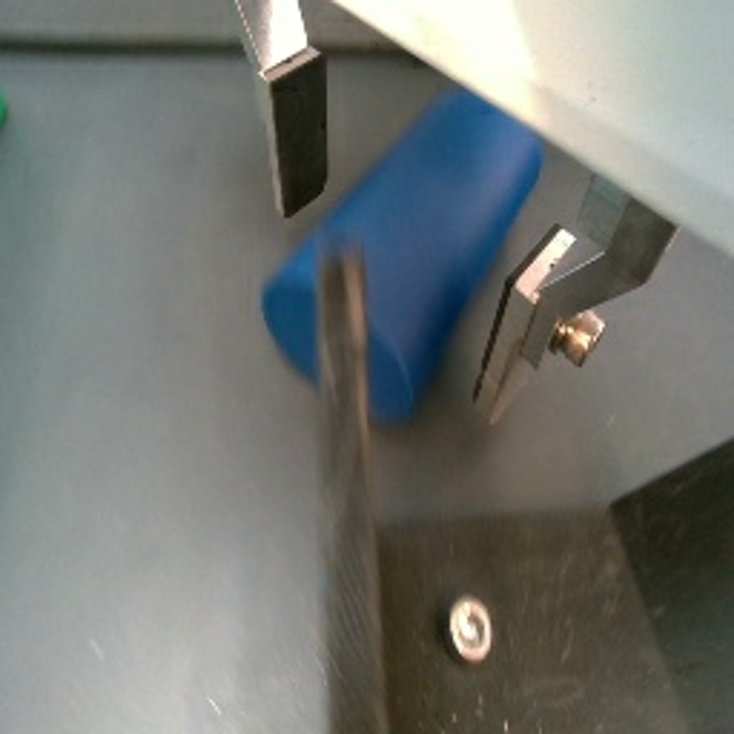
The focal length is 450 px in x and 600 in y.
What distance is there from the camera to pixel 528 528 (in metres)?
0.116

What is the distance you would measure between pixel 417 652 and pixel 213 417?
77 millimetres

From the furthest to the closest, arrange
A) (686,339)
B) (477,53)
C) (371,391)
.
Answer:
(686,339) → (371,391) → (477,53)

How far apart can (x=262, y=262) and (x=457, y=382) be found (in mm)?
80

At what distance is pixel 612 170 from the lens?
6.7 centimetres

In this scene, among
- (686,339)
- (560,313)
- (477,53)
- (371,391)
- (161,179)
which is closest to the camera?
(477,53)

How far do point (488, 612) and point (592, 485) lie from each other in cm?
4.9

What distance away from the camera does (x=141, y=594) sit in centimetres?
11.1

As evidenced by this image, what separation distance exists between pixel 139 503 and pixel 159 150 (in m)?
0.133

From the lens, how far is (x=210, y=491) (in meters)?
0.125

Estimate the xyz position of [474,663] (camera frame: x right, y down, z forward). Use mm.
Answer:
(26, 49, 99)

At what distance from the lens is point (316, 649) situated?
10.7cm

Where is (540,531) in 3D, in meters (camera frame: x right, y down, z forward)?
(0.047, 0.031, 0.115)

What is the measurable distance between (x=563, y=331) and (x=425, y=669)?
0.065 metres

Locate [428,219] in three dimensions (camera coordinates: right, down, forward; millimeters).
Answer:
(20, -32, 126)

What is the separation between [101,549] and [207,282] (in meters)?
0.077

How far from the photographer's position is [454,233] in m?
0.129

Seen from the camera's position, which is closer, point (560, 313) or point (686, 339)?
point (560, 313)

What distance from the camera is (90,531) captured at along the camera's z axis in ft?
0.386

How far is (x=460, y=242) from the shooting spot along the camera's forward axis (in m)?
0.129

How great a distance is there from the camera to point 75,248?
16.9cm

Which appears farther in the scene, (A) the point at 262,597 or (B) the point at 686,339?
(B) the point at 686,339

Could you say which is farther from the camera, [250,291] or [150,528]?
[250,291]
